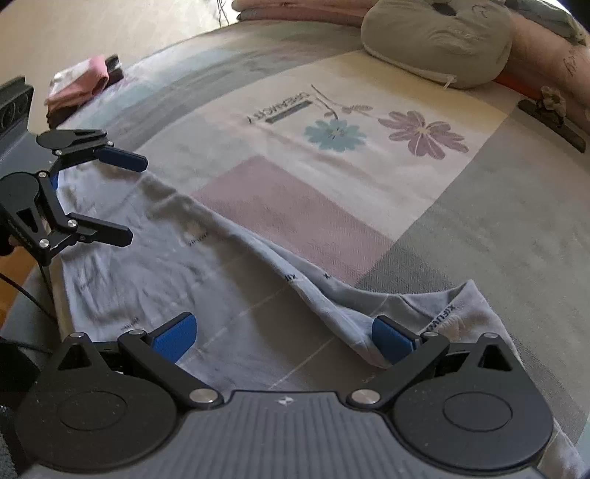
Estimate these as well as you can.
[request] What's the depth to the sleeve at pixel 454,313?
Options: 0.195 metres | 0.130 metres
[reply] 0.130 metres
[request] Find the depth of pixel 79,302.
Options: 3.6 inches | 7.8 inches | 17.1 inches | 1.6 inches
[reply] 7.8 inches
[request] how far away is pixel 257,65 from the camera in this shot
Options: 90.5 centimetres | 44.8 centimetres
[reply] 44.8 centimetres
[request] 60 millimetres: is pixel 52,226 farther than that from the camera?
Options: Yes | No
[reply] Yes
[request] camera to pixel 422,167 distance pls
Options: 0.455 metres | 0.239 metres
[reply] 0.239 metres
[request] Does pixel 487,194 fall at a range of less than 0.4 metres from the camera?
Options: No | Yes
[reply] Yes
